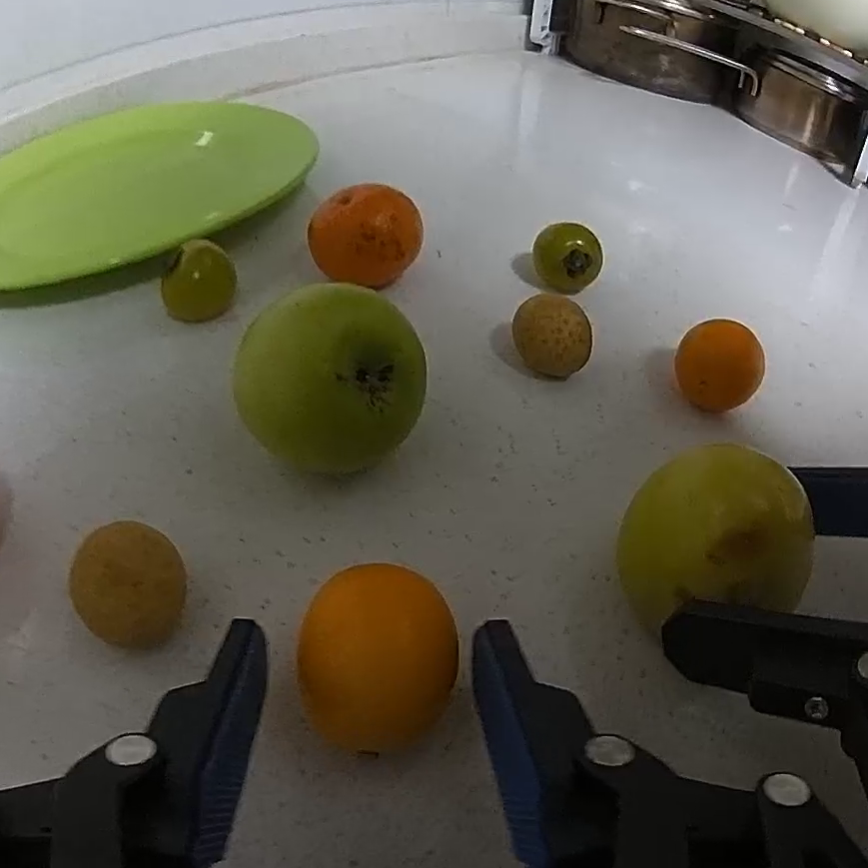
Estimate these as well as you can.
- Quick check: width of the big green apple (millimeters)? A rough figure will do. Format: JSON
- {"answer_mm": 48}
- Determine whether the white counter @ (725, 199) or the big green apple is closer to the camera. Format: JSON
- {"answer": "big green apple"}
- Which one is farther, camera-wise: the empty green plate or the orange? Format: JSON
- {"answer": "empty green plate"}
- Estimate the distance that separates the orange @ (378, 661) and the big green apple @ (331, 376). [millimeters] A rough figure will do. Format: JSON
- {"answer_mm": 65}
